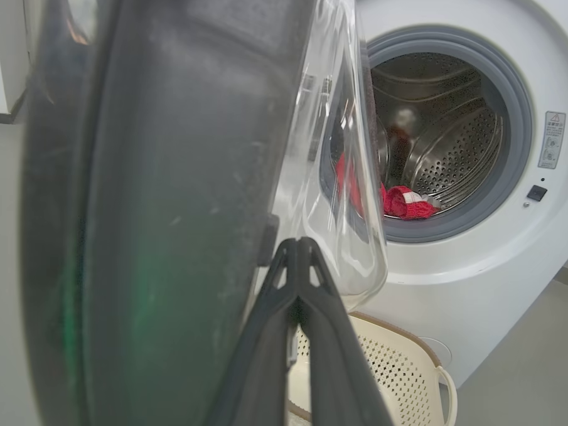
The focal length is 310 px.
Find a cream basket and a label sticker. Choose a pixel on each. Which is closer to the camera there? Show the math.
Cream basket: at (403, 362), depth: about 57.9 cm
Label sticker: at (554, 117), depth: about 40.0 cm
Depths: 40.0 < 57.9
Closer to the camera: label sticker
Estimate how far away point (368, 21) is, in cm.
41.1
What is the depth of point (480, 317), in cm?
51.6
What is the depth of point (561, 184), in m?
0.429
